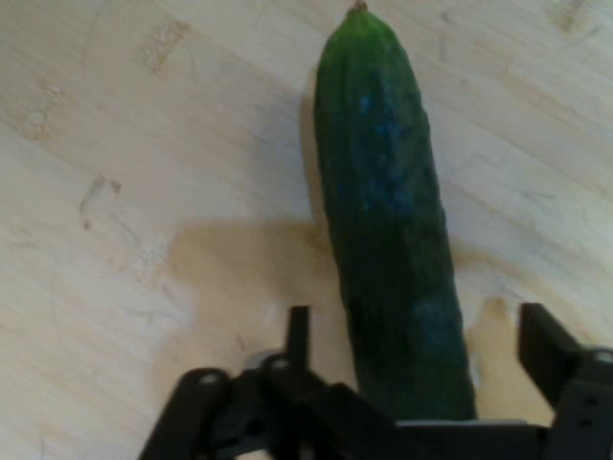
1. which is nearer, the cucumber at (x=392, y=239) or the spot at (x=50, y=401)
the cucumber at (x=392, y=239)
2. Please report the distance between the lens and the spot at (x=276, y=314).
approx. 22.5 cm
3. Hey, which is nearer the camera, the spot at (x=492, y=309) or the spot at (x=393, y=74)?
the spot at (x=393, y=74)
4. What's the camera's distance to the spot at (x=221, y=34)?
approx. 23.2 cm
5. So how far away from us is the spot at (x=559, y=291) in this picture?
approx. 21.5 cm
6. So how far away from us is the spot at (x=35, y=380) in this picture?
approx. 23.3 cm
